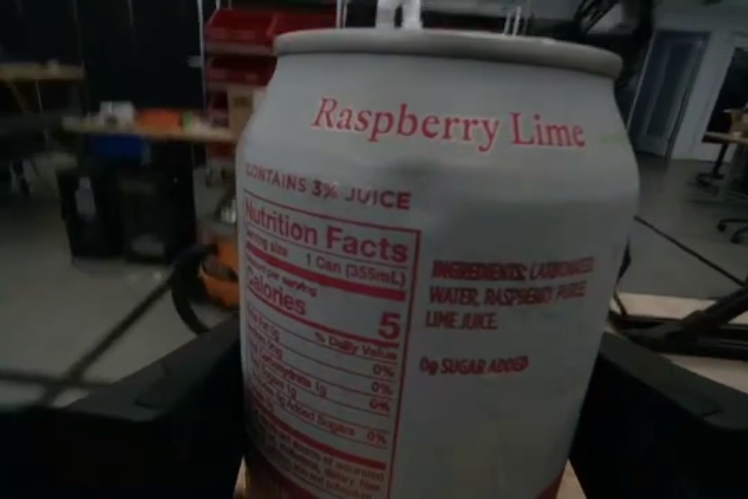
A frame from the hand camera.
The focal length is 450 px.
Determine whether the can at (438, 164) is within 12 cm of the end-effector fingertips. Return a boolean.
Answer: True
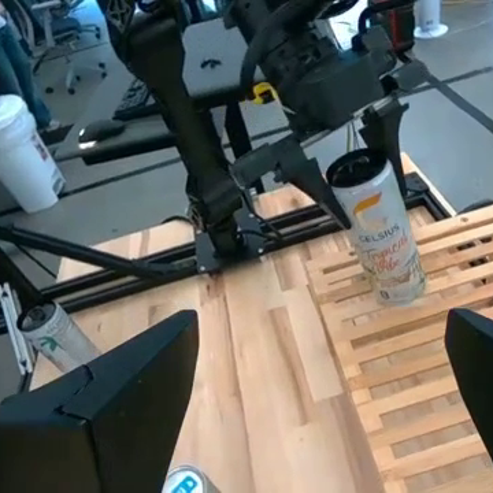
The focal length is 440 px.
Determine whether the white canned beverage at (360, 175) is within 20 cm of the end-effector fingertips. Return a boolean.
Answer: False
